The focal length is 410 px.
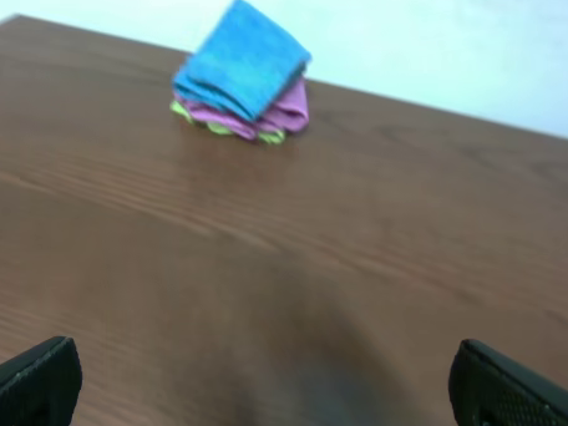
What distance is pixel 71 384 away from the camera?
0.090 metres

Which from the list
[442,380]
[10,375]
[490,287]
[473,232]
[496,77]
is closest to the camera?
[10,375]

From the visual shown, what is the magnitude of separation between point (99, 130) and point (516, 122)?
1.947 ft

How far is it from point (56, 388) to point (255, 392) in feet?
0.697

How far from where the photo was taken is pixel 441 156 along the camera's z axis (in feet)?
1.714

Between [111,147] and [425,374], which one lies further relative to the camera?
[111,147]

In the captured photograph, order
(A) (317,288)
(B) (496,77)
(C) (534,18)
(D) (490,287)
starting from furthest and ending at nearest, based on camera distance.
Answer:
(B) (496,77) → (C) (534,18) → (D) (490,287) → (A) (317,288)

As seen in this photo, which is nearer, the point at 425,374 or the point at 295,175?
the point at 425,374

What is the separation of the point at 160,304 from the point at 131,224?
0.297 ft

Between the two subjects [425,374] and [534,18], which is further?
[534,18]

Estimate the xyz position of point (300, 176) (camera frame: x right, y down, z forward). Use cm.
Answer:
(1.8, -4.0, 44.9)

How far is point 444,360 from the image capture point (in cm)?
31.7

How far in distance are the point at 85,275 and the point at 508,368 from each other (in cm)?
31.3

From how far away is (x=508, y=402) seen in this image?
0.076 metres

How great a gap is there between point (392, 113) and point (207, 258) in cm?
36.9

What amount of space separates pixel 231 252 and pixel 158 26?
0.447 m

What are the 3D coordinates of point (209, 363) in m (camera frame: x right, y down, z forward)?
(-0.053, 0.107, 0.284)

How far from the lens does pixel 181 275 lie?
331 millimetres

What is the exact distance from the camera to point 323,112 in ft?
1.818

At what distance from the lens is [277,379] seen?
284mm

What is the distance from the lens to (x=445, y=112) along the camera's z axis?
2.004 feet

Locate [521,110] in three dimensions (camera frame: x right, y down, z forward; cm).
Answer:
(35.1, -15.2, 61.7)

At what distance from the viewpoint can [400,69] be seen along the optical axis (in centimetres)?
60.7
